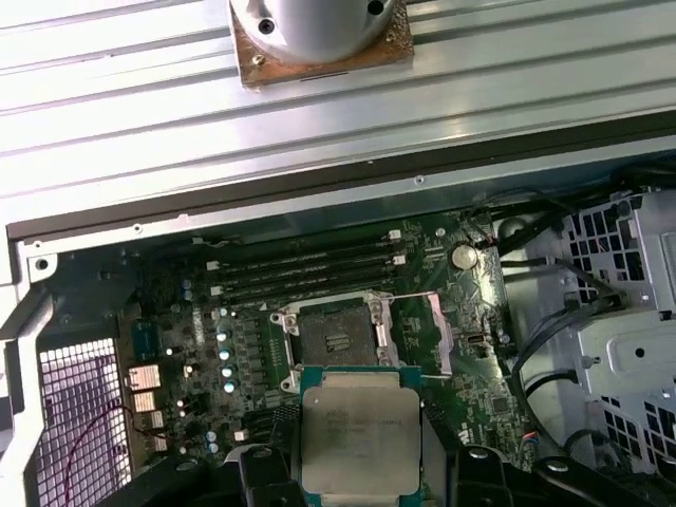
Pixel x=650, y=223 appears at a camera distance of 0.265 m.
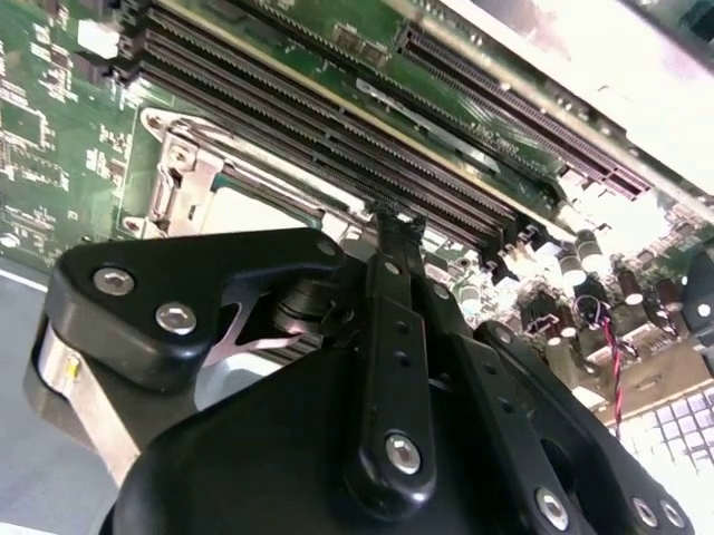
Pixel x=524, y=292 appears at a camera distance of 0.186 m.
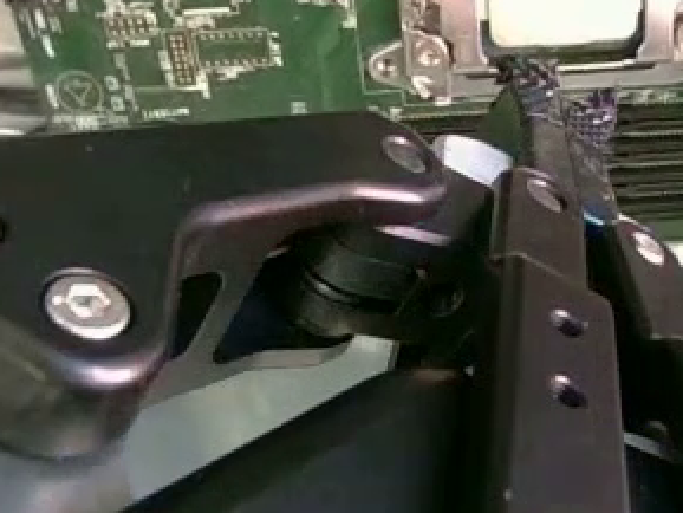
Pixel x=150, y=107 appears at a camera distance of 0.267 m.
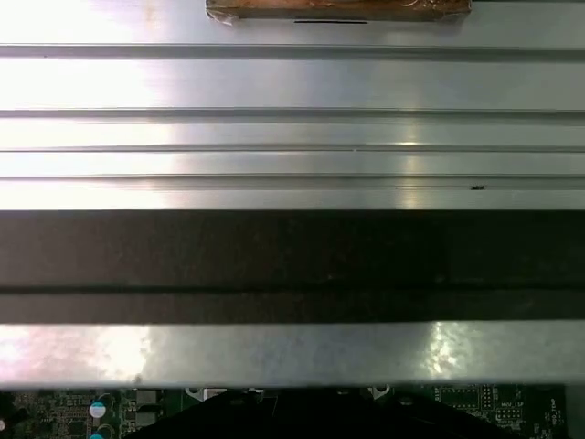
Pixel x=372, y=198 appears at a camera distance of 0.219 m.
